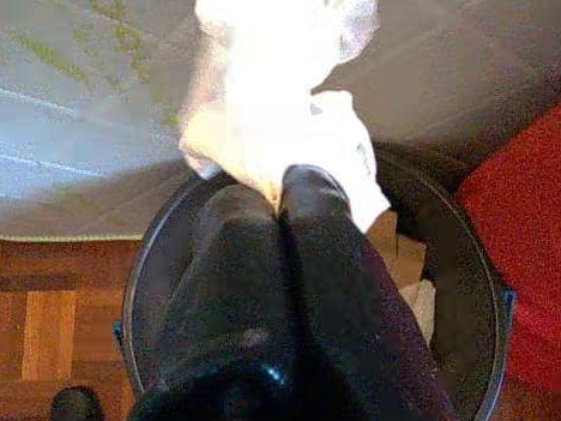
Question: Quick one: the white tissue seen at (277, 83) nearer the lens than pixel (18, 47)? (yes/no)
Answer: yes

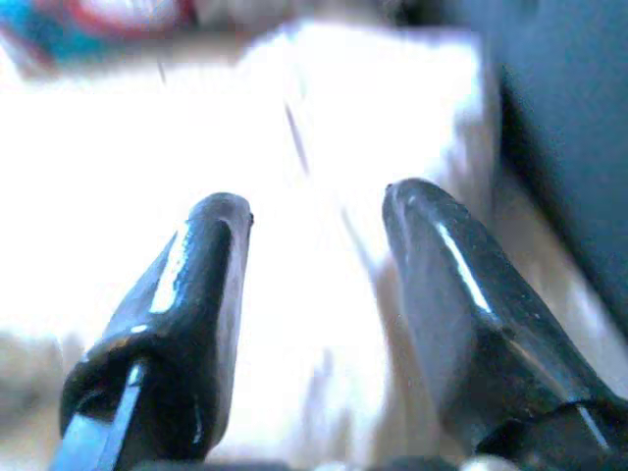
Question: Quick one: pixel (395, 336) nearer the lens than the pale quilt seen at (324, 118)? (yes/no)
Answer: yes

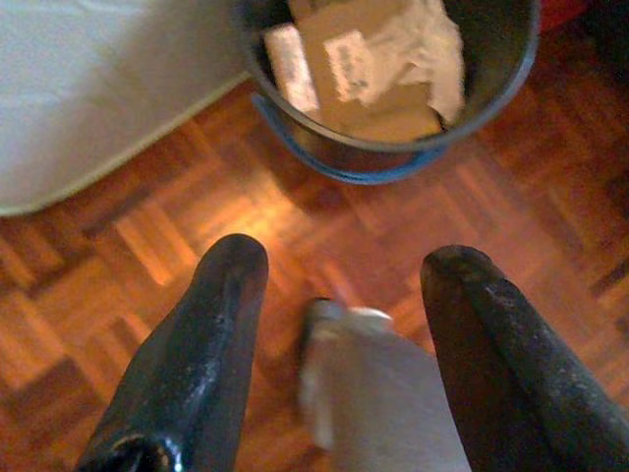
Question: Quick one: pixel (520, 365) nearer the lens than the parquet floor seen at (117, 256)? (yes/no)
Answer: yes

